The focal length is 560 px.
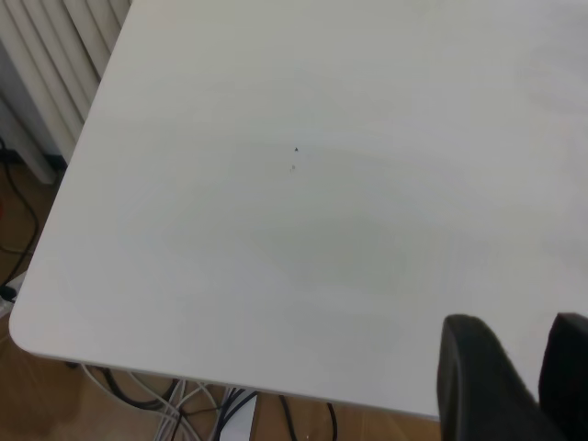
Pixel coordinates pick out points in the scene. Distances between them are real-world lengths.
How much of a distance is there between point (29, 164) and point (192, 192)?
852mm

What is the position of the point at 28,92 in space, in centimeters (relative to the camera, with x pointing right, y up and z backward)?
(-47.9, 23.8, -100.1)

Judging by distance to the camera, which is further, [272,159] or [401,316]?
[272,159]

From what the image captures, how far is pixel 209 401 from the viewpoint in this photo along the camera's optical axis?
1.347 meters

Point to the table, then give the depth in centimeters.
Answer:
(276,230), 52.9 centimeters

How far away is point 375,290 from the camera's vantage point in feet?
1.639

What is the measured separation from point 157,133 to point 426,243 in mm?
292

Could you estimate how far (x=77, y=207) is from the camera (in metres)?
0.545

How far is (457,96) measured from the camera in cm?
58.9

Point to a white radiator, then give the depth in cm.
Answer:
(46, 84), 92.5 cm

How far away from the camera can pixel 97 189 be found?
1.815ft

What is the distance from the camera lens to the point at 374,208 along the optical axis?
0.536 m

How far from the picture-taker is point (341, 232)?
525 mm

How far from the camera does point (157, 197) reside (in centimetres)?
54.8

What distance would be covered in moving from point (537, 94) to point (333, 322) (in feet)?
1.063

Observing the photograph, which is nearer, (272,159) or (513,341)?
(513,341)

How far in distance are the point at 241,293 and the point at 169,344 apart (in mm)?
74

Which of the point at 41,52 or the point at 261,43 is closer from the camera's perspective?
the point at 261,43

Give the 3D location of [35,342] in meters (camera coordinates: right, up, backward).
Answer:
(-0.228, -0.099, -0.489)
